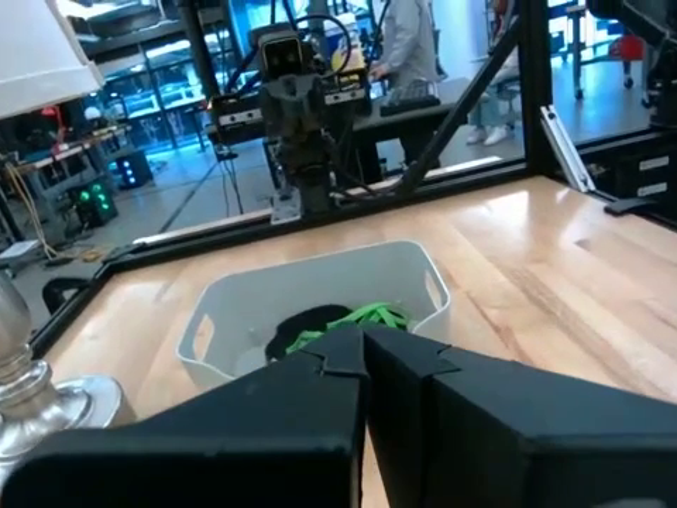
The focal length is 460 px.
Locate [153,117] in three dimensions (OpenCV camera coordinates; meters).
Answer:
(-1.789, -1.311, 4.297)

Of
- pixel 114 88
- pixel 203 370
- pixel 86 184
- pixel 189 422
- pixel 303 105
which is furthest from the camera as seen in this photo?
pixel 114 88

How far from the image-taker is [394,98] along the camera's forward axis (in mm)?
1298

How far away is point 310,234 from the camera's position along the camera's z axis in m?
0.72

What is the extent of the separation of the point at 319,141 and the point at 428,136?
0.59m

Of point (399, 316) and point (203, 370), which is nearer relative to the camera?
point (203, 370)

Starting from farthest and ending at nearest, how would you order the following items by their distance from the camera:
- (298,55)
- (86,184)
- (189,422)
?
(86,184) → (298,55) → (189,422)

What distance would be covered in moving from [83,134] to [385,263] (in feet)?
14.94

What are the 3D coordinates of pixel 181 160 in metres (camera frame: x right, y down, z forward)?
(-1.586, -0.943, 4.512)

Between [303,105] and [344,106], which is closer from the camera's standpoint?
[303,105]

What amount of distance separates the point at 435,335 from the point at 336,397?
0.25 metres

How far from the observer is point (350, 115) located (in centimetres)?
56.0

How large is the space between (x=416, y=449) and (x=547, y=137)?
0.73 m

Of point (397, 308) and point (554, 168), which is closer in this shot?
point (397, 308)

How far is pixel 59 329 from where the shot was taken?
571 millimetres

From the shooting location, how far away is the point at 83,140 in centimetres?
394.2

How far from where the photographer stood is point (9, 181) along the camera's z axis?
3561mm

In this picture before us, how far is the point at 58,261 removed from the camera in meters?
3.42

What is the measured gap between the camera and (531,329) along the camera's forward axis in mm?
391

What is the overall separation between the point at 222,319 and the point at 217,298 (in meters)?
0.02

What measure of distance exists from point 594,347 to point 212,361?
302 millimetres

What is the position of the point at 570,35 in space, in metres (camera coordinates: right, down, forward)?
(1.893, -1.784, 3.845)

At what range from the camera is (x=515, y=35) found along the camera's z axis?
0.67m
